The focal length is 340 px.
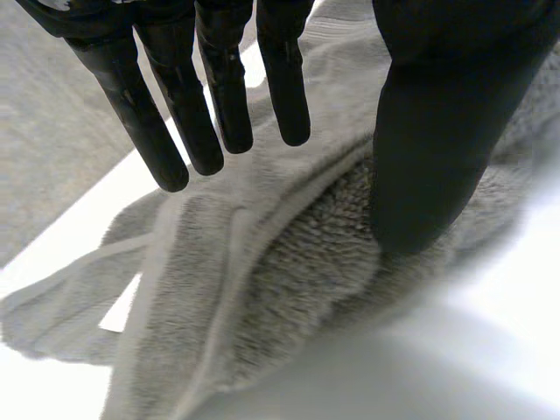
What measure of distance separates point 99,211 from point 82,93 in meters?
0.23

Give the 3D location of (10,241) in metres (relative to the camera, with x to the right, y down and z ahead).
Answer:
(-0.471, 0.049, 0.592)

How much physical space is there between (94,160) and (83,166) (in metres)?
0.02

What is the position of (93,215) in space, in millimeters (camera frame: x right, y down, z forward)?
(-320, 5, 582)

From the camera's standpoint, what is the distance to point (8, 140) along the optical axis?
57.0 cm

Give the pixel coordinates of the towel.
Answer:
(280, 297)

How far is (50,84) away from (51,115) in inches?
2.05

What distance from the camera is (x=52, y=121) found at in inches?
23.80

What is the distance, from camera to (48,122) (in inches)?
23.67

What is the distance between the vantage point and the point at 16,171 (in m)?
0.58

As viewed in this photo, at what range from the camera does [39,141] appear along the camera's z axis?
1.959ft

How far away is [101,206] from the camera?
588 millimetres

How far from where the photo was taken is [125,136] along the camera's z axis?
2.243 ft

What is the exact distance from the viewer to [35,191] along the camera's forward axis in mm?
604
